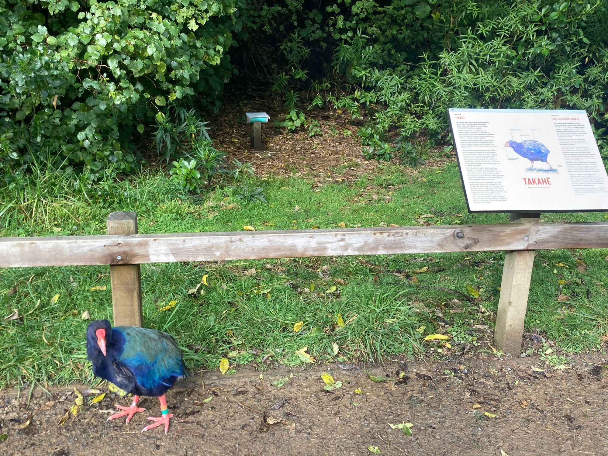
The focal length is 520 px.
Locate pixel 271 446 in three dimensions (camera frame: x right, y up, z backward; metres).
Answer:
(-0.17, -1.13, -2.69)

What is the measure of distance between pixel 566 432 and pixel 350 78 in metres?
6.69

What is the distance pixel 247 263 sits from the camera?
4332 millimetres

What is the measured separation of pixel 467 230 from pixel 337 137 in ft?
17.2

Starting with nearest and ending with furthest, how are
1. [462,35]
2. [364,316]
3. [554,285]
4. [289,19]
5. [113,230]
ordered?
[113,230]
[364,316]
[554,285]
[462,35]
[289,19]

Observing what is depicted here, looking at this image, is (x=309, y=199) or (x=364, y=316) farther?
(x=309, y=199)

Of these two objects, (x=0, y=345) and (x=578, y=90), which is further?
(x=578, y=90)

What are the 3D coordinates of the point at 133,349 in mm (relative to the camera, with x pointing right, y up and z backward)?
(-842, -598, -2570)

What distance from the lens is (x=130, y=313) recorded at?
9.49 feet

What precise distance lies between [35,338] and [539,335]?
3391 mm

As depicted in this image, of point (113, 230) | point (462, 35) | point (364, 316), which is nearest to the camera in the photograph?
point (113, 230)

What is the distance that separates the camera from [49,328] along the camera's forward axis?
339cm

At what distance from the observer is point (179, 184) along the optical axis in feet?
17.8

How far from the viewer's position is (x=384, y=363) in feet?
11.1

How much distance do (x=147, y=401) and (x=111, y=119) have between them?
2809 mm

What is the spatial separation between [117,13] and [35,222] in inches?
75.6

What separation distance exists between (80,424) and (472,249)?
2433mm

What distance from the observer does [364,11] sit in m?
8.15

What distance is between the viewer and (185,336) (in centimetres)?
341

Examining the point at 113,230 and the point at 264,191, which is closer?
the point at 113,230

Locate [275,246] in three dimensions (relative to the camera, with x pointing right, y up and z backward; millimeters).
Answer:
(-160, -105, -2926)

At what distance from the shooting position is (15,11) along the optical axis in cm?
448

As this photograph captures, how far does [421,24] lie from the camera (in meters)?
8.23
